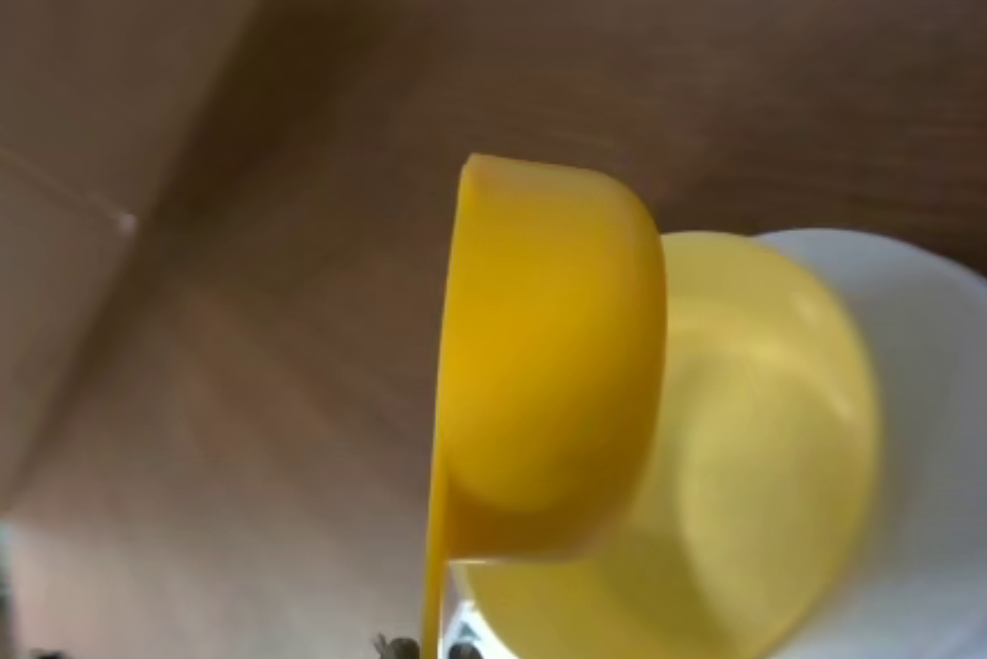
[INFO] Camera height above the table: 240 mm
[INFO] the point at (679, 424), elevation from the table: 44 mm
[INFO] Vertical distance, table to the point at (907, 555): 41 mm
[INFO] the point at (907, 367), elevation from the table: 43 mm
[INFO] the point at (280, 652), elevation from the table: 0 mm
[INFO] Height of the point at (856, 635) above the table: 40 mm
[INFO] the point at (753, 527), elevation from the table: 43 mm
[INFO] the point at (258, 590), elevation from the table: 0 mm
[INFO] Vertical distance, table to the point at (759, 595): 45 mm
